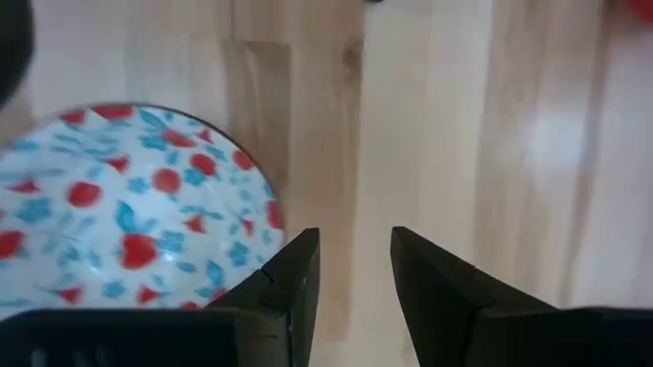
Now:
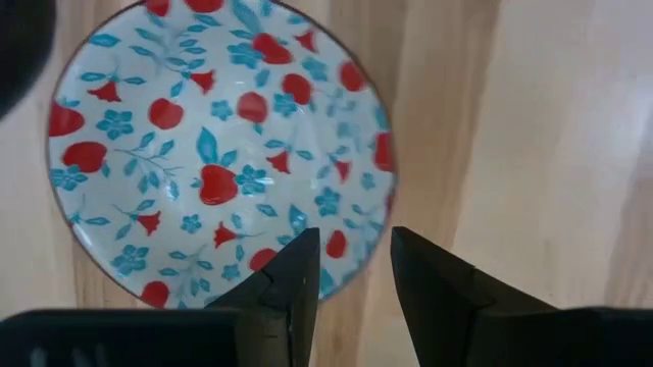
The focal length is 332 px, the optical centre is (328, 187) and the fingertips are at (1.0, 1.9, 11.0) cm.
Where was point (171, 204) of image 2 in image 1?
[93, 274]
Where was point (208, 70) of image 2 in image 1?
[123, 155]
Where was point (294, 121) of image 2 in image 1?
[204, 189]
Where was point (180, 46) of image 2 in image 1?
[96, 140]
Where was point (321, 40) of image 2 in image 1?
[215, 136]
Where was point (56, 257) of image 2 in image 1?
out of view
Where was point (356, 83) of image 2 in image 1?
[247, 165]
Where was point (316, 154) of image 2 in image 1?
[226, 215]
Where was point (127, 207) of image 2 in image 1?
[47, 284]
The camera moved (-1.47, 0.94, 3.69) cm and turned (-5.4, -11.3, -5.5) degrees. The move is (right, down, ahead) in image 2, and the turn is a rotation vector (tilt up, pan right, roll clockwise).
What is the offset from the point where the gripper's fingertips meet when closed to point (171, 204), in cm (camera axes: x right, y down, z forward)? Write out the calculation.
In image 1: (93, 274)
Lens distortion: small
With the camera's turn undone = (93, 274) rotated by (5.4, 11.3, 5.5) degrees = (178, 217)
Shift in y = 217 - 204 = 13 px
Pixels from centre = 217 - 187 = 30 px
Depth = (focal length · move down - pixels from centre · move ahead) / shift = (332 · 0.94 - 30 · 3.69) / 13 = (312.08 - 110.7) / 13 = 201.38 / 13 = 15.5 cm
Right of the camera = (x - centre x) · depth / focal length = (171 - 328) · 15.5 / 332 = -7.3 cm
Down from the camera = (y - centre y) · depth / focal length = (204 - 187) · 15.5 / 332 = 0.8 cm
From the fingertips = (right, down, depth) - fingertips = (-7.3, 0.8, 15.5) - (1.0, 1.9, 11.0) = (-8.3, -1.1, 4.5) cm
Between the fingers? no
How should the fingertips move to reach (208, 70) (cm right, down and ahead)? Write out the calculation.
In image 1: (123, 155)
Lens distortion: small
With the camera's turn undone = (123, 155) rotated by (5.4, 11.3, 5.5) degrees = (207, 112)
Shift in y = 112 - 70 = 42 px
Pixels from centre = 112 - 187 = -75 px
Depth = (focal length · move down - pixels from centre · move ahead) / shift = (332 · 0.94 - (-75) · 3.69) / 42 = (312.08 - (-276.75)) / 42 = 588.83 / 42 = 14.0 cm
Right of the camera = (x - centre x) · depth / focal length = (208 - 328) · 14.0 / 332 = -5.1 cm
Down from the camera = (y - centre y) · depth / focal length = (70 - 187) · 14.0 / 332 = -4.9 cm
From the fingertips = (right, down, depth) - fingertips = (-5.1, -4.9, 14.0) - (1.0, 1.9, 11.0) = (-6.1, -6.8, 3.0) cm
Between the fingers? no
